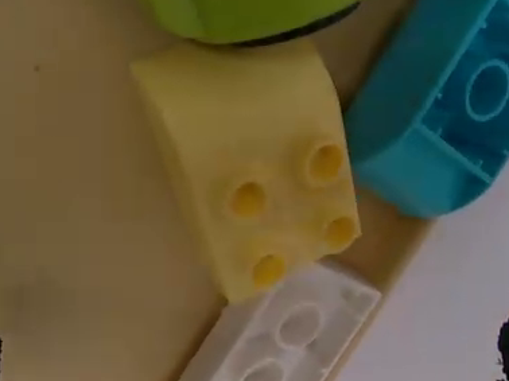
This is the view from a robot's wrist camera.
If the arm must stay on the far side of the white block located at 257,353 from the teal block located at 419,82, which side of the white block located at 257,353 should it be on, right or left?
a: left b: right
a
After mirroring the image left-to-right, which would appear higher, the white block located at 257,353 or the teal block located at 419,82?
a: the teal block b: the white block
a
If the arm picks up the teal block located at 419,82 and sets it down on the white block located at 257,353, is its sideways motion in the image leftward?
a: yes b: no
a
